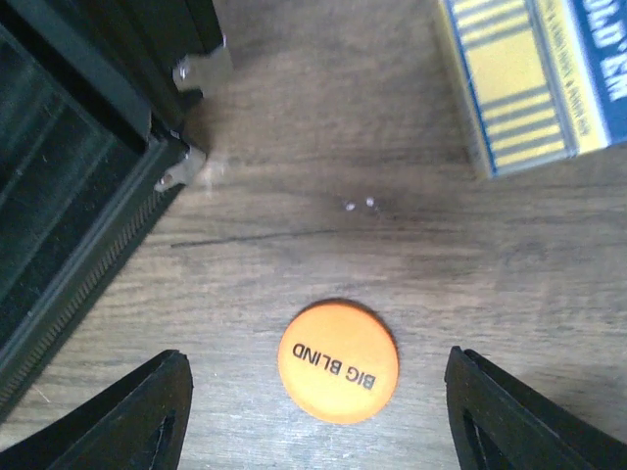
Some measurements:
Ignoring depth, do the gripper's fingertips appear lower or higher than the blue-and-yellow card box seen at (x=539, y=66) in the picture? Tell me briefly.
The gripper's fingertips are lower in the picture.

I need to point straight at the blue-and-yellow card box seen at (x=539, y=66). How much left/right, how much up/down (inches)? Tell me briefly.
Jog 2.7 inches to the right and 2.7 inches up.

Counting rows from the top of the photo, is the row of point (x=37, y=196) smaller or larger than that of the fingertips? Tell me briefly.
The row number is smaller for point (x=37, y=196).

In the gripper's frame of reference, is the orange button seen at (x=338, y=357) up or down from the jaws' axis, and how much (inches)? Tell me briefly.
The gripper should go 1.5 inches down.

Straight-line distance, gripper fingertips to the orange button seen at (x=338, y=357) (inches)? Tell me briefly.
2.3 inches, roughly.

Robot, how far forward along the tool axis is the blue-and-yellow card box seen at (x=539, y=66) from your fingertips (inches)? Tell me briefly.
2.2 inches from the fingertips.

